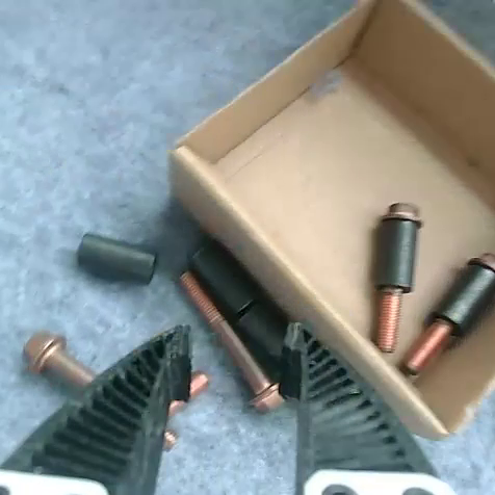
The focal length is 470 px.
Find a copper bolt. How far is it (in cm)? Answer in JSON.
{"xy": [268, 399], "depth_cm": 20.4}
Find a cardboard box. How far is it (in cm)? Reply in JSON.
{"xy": [384, 113], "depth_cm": 27.1}
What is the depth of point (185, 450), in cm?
20.9
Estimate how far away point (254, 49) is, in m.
0.278
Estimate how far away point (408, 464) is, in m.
0.079
